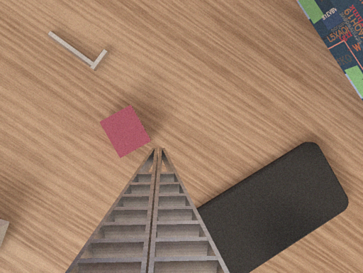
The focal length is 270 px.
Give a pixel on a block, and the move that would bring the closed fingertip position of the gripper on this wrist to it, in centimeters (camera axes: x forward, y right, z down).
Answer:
(125, 131), offset (4.1, -2.9, -1.5)

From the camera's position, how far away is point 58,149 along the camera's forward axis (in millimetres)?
223

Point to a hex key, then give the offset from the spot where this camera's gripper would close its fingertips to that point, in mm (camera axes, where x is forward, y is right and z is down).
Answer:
(78, 53), offset (52, -70, -79)

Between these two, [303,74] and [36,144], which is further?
[303,74]

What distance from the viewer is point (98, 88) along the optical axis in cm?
22.6

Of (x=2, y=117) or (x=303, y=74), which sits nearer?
(x=2, y=117)

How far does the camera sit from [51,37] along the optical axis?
0.219 metres

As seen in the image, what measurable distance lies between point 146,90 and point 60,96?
7.1 cm

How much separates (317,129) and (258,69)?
0.246 ft

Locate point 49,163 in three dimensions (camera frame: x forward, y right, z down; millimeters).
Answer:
(222, -109, 22)

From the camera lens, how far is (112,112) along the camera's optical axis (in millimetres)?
227

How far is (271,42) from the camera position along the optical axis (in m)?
0.239

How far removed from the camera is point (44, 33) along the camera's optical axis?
8.77 inches

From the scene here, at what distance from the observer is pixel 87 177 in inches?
8.84

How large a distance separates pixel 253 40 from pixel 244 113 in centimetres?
6.5

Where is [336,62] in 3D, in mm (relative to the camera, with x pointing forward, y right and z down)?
(244, 141, -67)

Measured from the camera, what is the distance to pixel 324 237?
0.242m

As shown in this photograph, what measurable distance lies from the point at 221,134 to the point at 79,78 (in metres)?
0.129

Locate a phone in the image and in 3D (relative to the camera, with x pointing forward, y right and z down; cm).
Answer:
(273, 208), at (23.0, 7.9, 6.1)
